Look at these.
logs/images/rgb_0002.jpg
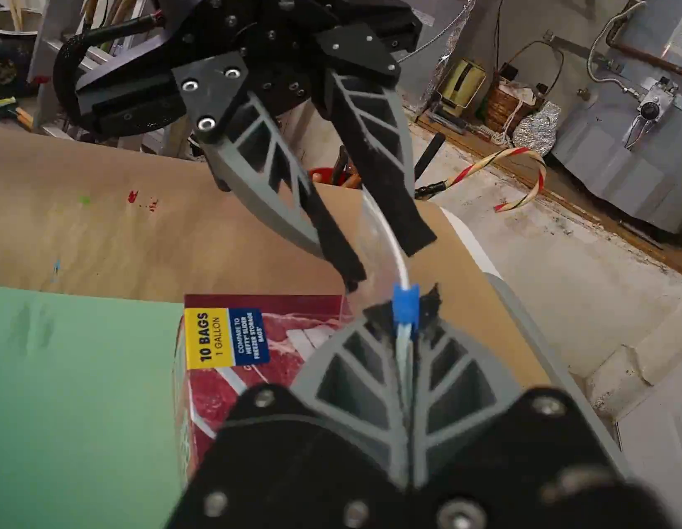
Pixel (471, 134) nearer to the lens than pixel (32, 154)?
No

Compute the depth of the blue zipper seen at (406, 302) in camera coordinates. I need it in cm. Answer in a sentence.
That's 12cm.

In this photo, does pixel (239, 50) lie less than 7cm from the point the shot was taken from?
No

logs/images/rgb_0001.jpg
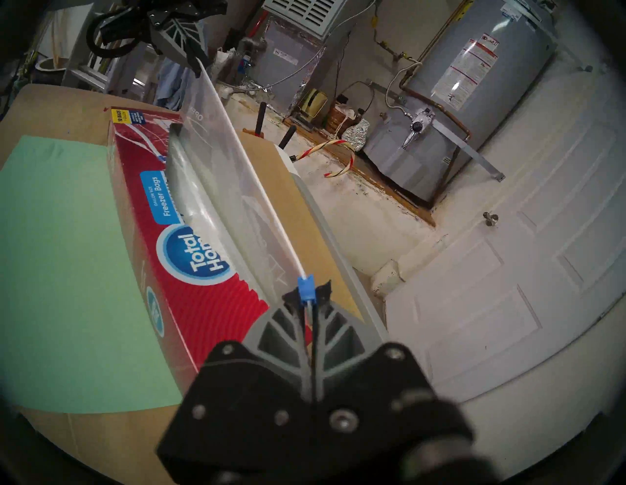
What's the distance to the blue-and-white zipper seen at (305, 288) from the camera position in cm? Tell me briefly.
Depth: 12cm.

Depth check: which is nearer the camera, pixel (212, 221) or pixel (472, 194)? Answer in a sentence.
Pixel (212, 221) is closer to the camera.

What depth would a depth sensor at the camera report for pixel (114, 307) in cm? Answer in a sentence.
It's about 16cm away.

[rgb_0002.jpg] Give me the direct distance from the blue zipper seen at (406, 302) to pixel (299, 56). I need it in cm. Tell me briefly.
approx 14cm

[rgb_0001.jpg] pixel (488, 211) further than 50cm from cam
Yes

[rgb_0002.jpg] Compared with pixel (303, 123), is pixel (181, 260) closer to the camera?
Yes

